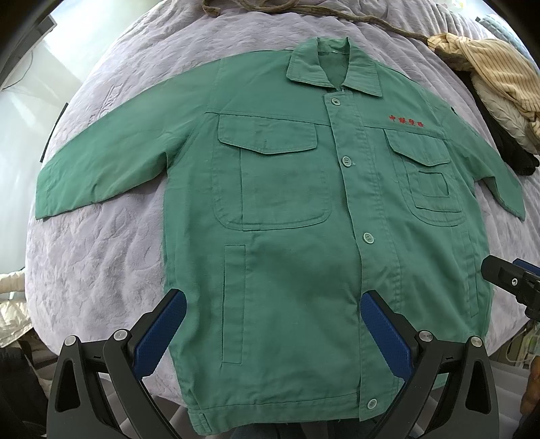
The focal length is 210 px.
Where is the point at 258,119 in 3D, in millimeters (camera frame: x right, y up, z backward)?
(-18, 155, -264)

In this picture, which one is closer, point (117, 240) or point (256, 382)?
point (256, 382)

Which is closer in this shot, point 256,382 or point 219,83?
point 256,382

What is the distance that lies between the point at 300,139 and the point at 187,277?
226 mm

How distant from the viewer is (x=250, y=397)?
0.591 ft

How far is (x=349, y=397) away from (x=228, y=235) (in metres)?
0.252

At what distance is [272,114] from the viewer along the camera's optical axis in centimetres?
26.7

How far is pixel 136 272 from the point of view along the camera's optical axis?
233mm

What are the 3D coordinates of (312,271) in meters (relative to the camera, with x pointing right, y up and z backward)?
(0.046, -0.047, -0.225)

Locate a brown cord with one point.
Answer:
(303, 10)

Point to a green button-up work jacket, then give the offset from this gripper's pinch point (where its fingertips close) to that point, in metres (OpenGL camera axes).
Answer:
(287, 209), offset (0.019, 0.057, -0.110)

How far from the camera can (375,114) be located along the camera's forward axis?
10.87 inches

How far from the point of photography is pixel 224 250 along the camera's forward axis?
230mm

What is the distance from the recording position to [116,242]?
9.55 inches

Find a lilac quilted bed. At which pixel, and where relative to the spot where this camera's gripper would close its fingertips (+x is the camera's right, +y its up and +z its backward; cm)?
[101, 256], offset (-26.1, -0.8, -10.8)

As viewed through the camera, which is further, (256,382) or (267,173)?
(267,173)

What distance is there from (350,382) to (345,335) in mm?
66

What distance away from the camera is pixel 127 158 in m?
0.263

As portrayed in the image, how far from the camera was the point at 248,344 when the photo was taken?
206 millimetres

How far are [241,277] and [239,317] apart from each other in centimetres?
4.5
